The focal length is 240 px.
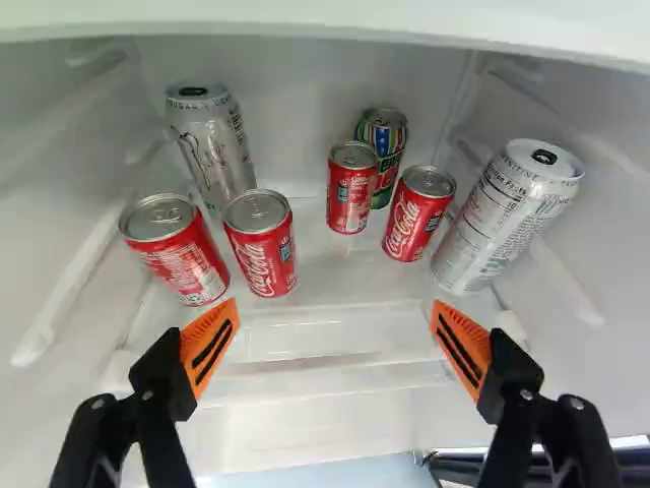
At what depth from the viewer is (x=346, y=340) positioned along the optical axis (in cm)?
24.2

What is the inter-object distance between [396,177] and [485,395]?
0.302 metres

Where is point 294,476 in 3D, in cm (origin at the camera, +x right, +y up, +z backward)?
(-7.7, -42.5, -46.1)

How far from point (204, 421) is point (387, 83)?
25.56 inches

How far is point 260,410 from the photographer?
0.491 metres

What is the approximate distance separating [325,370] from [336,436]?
36.3 cm

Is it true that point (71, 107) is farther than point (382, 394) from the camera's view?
No

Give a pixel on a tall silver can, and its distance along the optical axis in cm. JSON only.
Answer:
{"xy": [213, 146], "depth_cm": 22.4}

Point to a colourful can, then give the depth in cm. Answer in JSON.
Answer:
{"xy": [383, 146], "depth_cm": 28.0}

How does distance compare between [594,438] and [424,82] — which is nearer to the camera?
[594,438]

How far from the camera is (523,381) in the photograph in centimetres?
10.0

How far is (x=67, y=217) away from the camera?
0.174m

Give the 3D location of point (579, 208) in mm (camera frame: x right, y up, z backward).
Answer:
(193, 36, -187)

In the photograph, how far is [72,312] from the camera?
17.3 cm

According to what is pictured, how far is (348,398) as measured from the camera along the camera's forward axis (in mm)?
511

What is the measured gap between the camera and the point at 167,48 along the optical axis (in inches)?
9.52

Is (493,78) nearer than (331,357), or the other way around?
(331,357)

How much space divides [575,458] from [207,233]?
0.829 ft

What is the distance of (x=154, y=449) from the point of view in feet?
0.275
